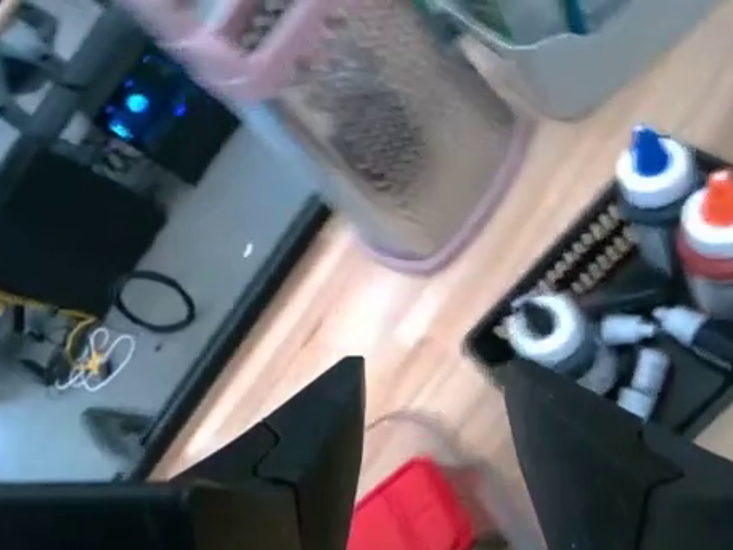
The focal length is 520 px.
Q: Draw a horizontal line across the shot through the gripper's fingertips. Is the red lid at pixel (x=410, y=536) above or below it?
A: Below.
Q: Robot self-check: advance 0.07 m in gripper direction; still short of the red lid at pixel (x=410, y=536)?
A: Yes.
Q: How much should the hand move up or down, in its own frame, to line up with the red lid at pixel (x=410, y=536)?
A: Down 0.125 m.
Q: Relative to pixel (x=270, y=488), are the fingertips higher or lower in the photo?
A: Higher.
